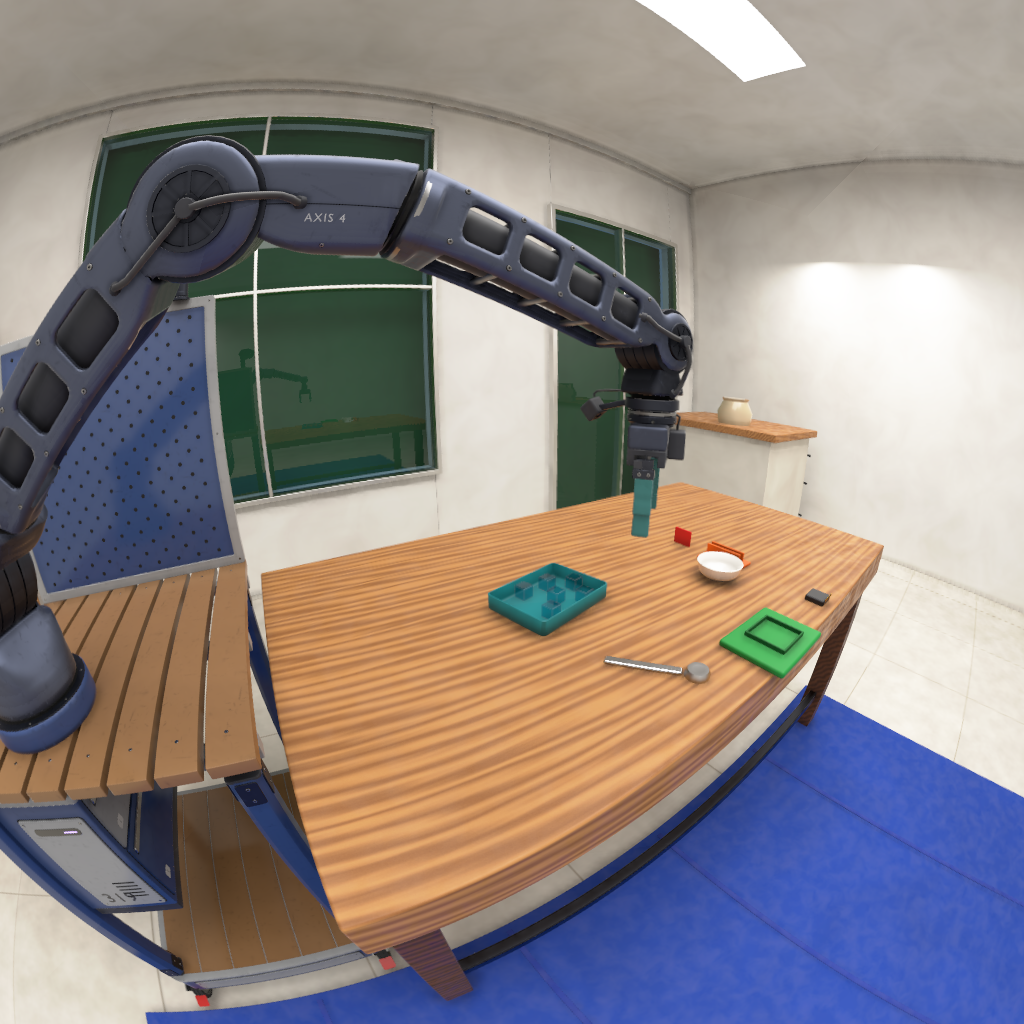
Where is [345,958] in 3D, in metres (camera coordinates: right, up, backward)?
(-0.362, -0.970, -0.543)

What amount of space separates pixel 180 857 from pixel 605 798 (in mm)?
1146

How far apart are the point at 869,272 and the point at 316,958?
4.500 metres

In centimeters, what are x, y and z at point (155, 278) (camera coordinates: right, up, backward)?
(-27.2, 17.8, -22.1)

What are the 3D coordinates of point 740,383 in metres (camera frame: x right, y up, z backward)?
(2.081, 1.170, -3.502)

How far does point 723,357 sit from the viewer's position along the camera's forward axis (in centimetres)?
358.8

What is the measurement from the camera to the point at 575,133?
247.9 centimetres

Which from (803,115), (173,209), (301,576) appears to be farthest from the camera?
(803,115)

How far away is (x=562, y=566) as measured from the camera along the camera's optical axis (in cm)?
94.6

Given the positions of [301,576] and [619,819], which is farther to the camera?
[301,576]

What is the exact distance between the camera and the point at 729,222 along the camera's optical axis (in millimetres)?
3084

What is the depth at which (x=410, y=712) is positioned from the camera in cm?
56.6

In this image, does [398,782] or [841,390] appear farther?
[841,390]

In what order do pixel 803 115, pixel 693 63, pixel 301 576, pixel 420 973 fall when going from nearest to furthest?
pixel 420 973 < pixel 301 576 < pixel 693 63 < pixel 803 115

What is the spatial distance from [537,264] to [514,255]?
33 mm

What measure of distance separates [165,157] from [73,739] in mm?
652

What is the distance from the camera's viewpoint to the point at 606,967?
594mm

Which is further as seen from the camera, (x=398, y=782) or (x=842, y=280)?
(x=842, y=280)

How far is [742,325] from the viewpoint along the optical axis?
3326mm

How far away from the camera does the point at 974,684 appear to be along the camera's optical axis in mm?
1164

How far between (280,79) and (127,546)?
2.774 m

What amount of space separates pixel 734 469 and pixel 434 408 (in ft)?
6.558

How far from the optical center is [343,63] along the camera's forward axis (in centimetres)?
141.4
